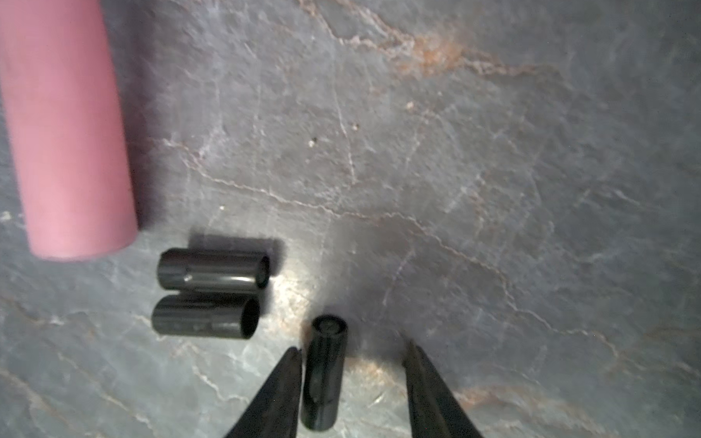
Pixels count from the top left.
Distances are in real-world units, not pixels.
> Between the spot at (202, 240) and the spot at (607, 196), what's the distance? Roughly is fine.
13 cm
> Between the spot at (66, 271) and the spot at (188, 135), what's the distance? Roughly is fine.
8 cm
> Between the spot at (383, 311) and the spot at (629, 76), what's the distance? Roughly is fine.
10 cm
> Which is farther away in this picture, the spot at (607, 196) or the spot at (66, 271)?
the spot at (66, 271)
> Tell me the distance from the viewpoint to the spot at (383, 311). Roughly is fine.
9 cm
